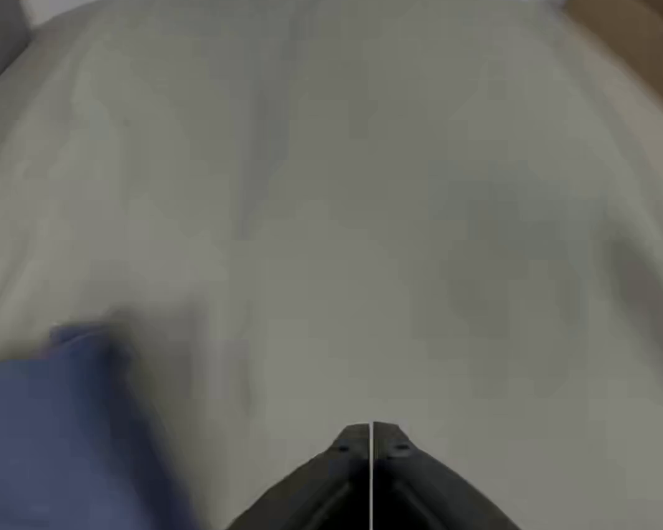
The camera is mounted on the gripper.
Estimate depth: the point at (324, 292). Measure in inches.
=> about 9.1 in
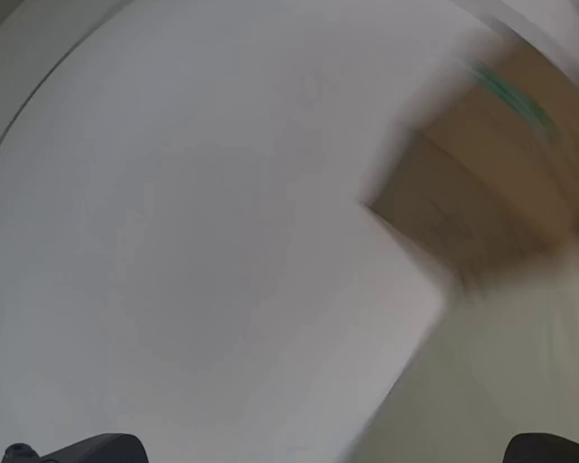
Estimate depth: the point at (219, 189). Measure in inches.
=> about 49.8 in
